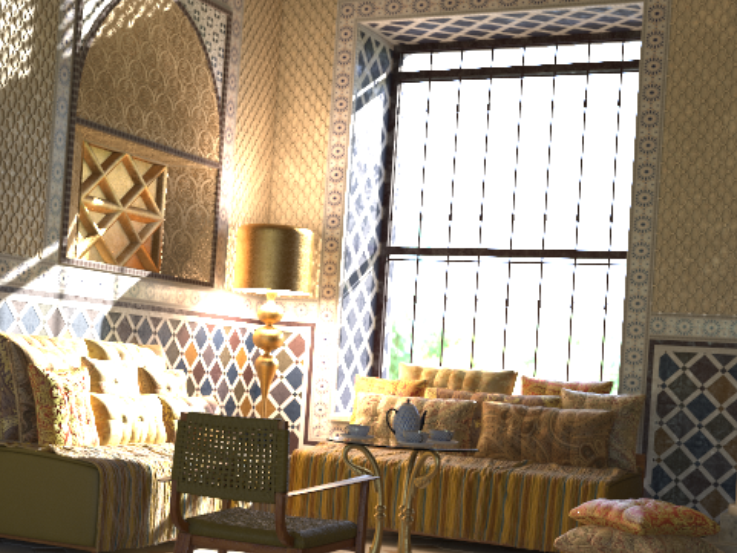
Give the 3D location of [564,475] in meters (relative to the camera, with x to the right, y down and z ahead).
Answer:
(1.60, 1.64, 11.31)

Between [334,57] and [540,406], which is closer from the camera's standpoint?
[540,406]

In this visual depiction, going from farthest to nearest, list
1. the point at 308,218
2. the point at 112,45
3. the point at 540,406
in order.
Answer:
the point at 308,218 → the point at 540,406 → the point at 112,45

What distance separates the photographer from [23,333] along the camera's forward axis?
407 inches

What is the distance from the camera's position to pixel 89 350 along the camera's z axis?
10.9m

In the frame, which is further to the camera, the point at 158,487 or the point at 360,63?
the point at 360,63

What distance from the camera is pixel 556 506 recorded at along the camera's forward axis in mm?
11194

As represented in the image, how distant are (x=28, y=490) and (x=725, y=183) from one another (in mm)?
6627

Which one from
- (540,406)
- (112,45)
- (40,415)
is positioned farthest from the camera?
(540,406)

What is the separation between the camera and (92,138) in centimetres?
1148

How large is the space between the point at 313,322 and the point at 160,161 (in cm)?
238

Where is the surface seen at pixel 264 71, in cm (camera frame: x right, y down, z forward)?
(-106, -207, 1384)

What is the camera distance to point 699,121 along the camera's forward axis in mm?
12403

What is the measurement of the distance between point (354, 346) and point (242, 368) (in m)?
1.21

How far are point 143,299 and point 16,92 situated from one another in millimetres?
2422

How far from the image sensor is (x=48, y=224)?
1060 centimetres

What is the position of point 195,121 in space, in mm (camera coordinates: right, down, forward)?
(-1611, -1436, 12606)

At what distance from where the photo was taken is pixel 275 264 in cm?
1270

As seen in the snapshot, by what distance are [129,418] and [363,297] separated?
436cm

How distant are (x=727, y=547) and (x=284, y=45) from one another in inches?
263

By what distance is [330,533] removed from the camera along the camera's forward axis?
6923 mm

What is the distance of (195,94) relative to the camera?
12.6 metres
